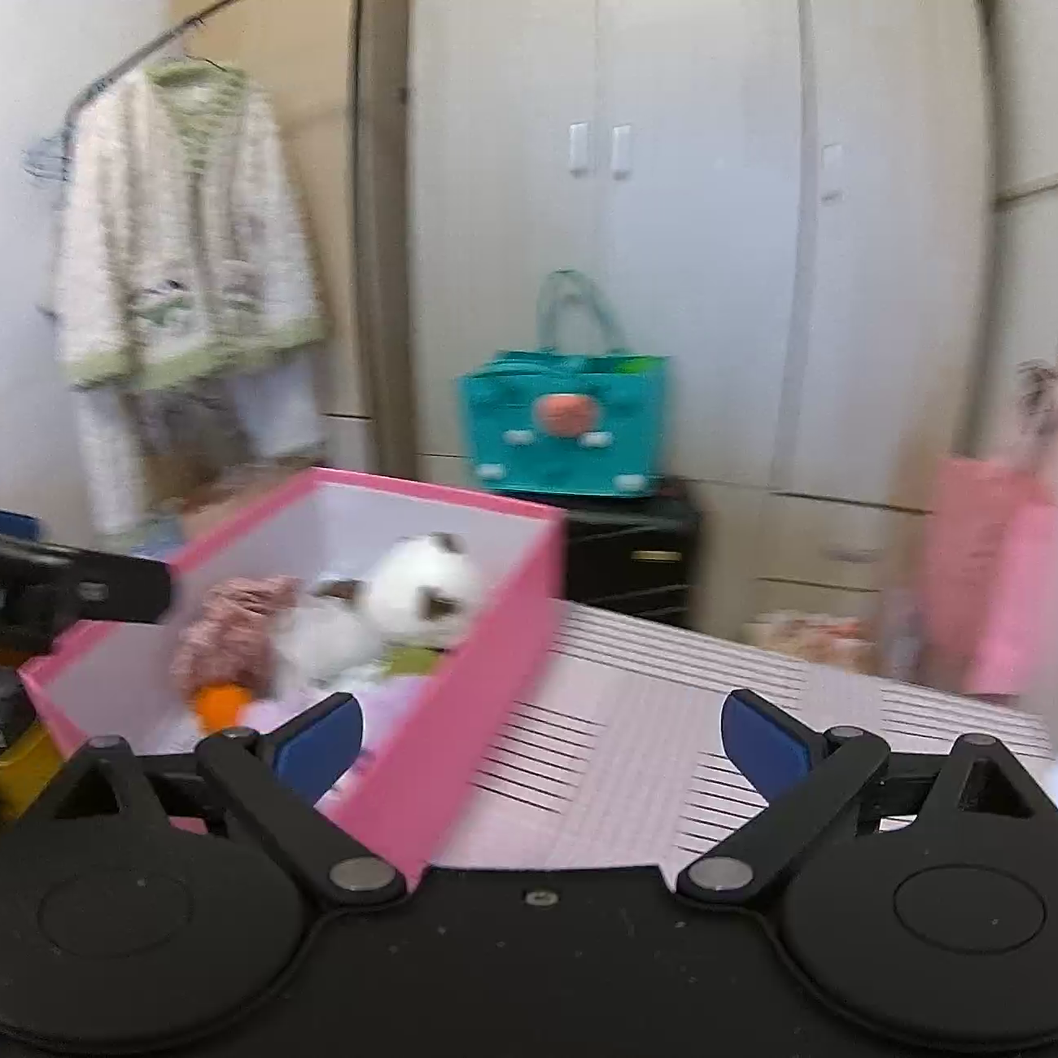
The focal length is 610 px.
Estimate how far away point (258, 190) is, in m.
0.946
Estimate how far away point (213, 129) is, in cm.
81.9
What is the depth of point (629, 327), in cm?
99.2
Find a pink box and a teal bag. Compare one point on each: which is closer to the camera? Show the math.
Pink box: at (102, 681), depth ≈ 28.1 cm
Teal bag: at (558, 424), depth ≈ 88.1 cm
Compare the depths: 28.1 < 88.1
Closer to the camera: pink box
